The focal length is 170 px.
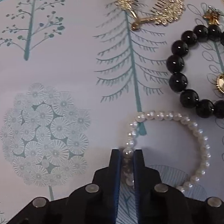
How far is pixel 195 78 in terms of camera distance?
0.434 feet

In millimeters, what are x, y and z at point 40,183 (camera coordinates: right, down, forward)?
(-62, 61, 130)

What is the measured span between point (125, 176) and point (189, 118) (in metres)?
0.07

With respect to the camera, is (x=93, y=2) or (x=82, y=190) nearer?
(x=82, y=190)

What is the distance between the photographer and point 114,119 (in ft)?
0.44

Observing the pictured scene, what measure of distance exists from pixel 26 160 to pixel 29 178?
16 mm

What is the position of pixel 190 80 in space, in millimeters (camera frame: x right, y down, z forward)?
(65, -26, 132)

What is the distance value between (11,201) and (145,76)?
16.9cm

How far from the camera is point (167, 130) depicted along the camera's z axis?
12.9 cm

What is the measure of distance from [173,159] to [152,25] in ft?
0.39

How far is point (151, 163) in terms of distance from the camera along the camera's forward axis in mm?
126

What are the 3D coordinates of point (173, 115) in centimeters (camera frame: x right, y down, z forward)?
(4.8, 0.3, 12.9)

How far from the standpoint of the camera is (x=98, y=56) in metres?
0.14

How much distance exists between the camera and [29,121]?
138 millimetres

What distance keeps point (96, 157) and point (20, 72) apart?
4.10 inches

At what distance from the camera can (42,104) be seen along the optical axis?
5.47 inches

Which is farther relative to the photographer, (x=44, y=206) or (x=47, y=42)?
(x=47, y=42)

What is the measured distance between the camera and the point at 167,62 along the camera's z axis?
12.6cm

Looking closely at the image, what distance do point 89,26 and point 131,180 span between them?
0.14 meters

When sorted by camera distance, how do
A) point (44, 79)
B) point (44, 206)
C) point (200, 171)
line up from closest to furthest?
point (44, 206), point (200, 171), point (44, 79)

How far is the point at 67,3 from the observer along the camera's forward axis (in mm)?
152

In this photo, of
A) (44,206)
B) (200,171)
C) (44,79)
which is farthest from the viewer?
(44,79)

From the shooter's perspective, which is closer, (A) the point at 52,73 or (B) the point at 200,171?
(B) the point at 200,171
